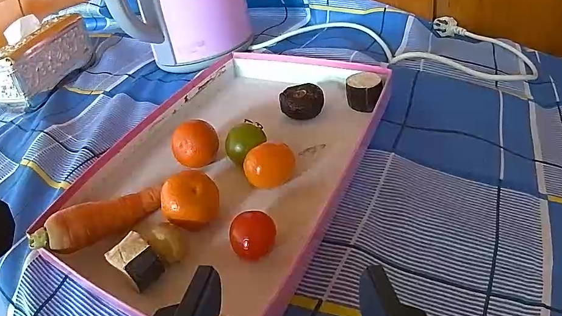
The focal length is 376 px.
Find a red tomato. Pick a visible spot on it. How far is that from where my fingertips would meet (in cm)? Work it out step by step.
Where the fingertips would meet: at (291, 276), depth: about 12.9 cm
Red tomato: at (253, 235), depth: about 22.1 cm
Forward = object depth - fingertip depth = 22.1 - 12.9 = 9.2 cm
Right of the fingertips: about -2.2 cm
Down from the fingertips: about 0.0 cm
Straight-line distance = sqrt(forward^2 + right^2 + down^2) = sqrt(9.2^2 + (-2.2)^2 + 0.0^2) = 9.5 cm
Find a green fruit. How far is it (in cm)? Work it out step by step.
Pixel: (244, 142)
Opposite edges: (227, 157), (258, 124)
Apparent size = sqrt((258 - 227)^2 + (157 - 124)^2) = 45 px
Physical size: about 3.5 cm
Depth = focal length * physical size / apparent size = 376 * 3.5 / 45 = 29.2 cm
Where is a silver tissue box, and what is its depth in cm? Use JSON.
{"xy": [42, 60], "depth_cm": 46.6}
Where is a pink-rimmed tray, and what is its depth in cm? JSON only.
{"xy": [346, 176], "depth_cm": 25.5}
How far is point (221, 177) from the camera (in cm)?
29.2
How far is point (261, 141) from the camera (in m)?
0.28
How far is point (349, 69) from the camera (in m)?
0.37
